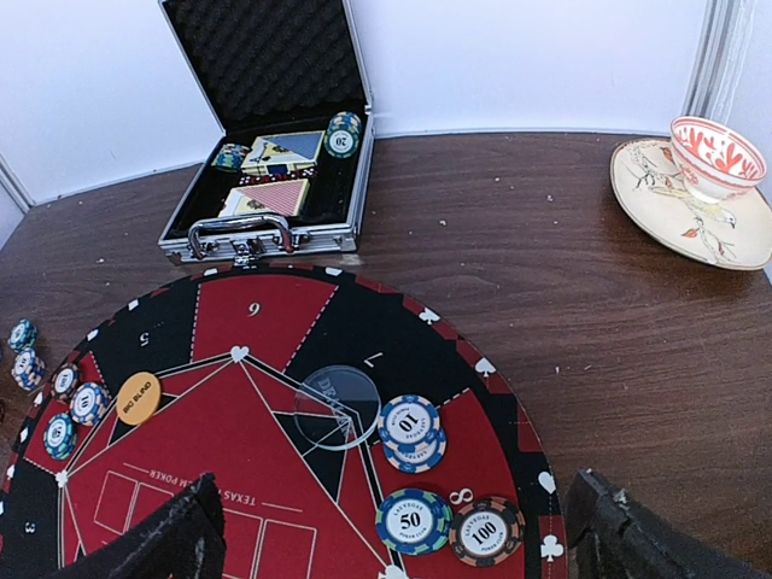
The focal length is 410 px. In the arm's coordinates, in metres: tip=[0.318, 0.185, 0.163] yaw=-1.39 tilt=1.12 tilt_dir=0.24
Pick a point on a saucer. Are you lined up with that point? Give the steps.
Saucer: pixel (727, 234)
Going straight down, the gripper lands at: (433, 542)
Offset right in the image: about 0.313 m
Offset up in the image: about 0.215 m
Image right, in the arm's axes = (cos(yaw), sin(yaw)) = (cos(-1.39), sin(-1.39)) = (0.180, -0.984)
Image up, in the arm's axes = (-sin(yaw), cos(yaw)) = (0.984, 0.180)
Move = offset right * image right + offset up * image up = 0.313 * (0.180, -0.984) + 0.215 * (0.984, 0.180) = (0.268, -0.269) m
Target = tip + move = (0.318, 0.185) + (0.268, -0.269) = (0.586, -0.084) m
Distance to move = sqrt(0.268^2 + (-0.269)^2) = 0.380 m
Lined up (within 0.02 m)? 0.380 >= 0.02, so no
